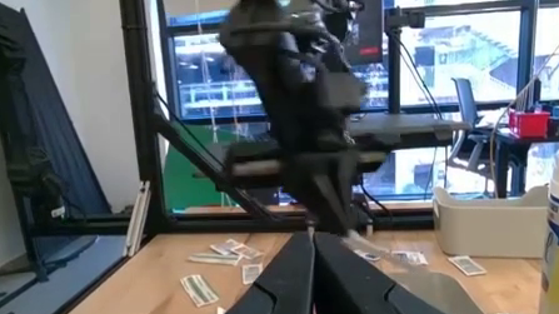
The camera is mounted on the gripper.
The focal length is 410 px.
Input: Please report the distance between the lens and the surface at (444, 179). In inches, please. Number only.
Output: 132.1
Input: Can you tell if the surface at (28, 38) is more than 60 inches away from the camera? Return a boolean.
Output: True
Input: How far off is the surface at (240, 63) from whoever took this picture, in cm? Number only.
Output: 36.4
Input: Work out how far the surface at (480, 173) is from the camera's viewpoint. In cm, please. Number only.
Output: 287.2
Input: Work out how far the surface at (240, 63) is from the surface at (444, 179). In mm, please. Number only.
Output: 3317
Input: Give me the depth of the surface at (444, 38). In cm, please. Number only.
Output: 345.8
